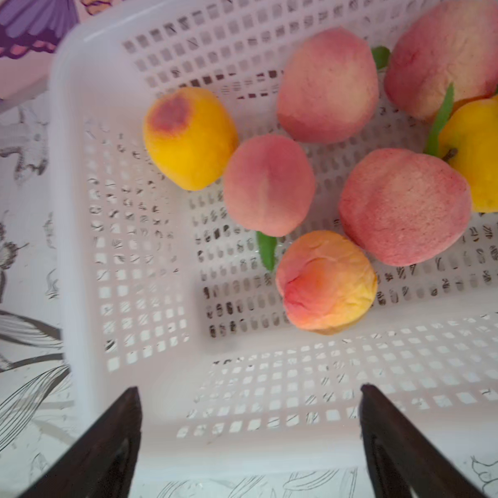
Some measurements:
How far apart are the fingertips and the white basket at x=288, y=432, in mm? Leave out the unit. 60
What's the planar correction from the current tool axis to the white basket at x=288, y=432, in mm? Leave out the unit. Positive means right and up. (19, -52)
